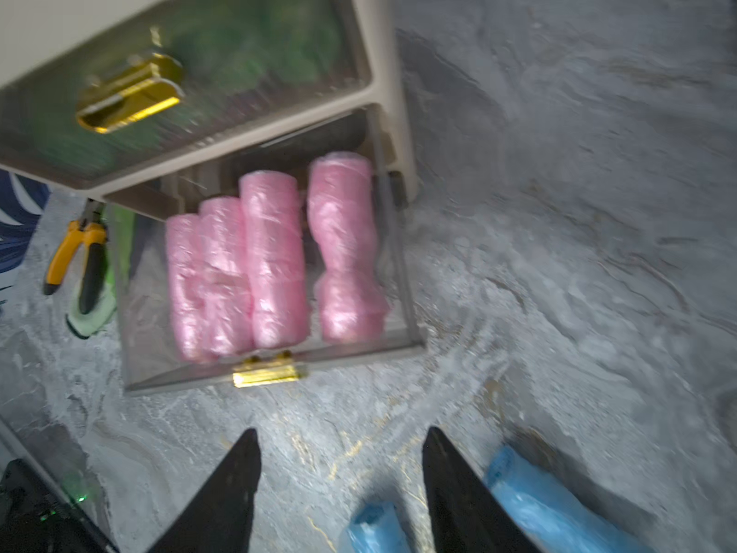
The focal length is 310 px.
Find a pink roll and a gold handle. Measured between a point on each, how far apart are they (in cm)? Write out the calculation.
Pink roll: at (270, 197), depth ≈ 19.4 cm
Gold handle: at (141, 91), depth ≈ 11.6 cm
Difference in the image plane ≈ 3.6 cm
Depth difference = 19.4 - 11.6 = 7.8 cm
Total distance = √(difference in the image plane² + depth difference²) = √(3.6² + 7.8²) = 8.6 cm
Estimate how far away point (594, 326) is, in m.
0.241
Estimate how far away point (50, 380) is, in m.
0.405
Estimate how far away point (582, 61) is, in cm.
26.7
